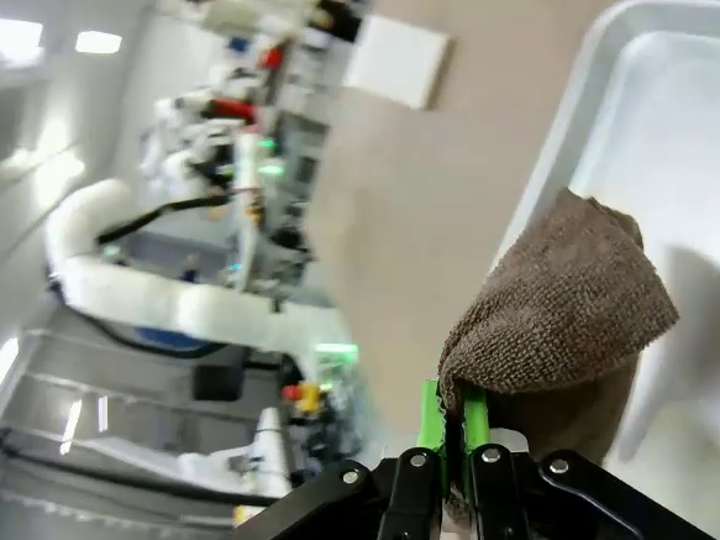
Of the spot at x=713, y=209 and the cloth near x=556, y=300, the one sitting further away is the spot at x=713, y=209.
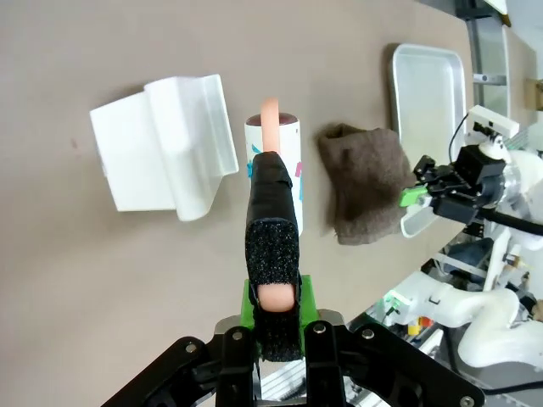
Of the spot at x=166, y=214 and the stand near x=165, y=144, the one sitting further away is the spot at x=166, y=214.
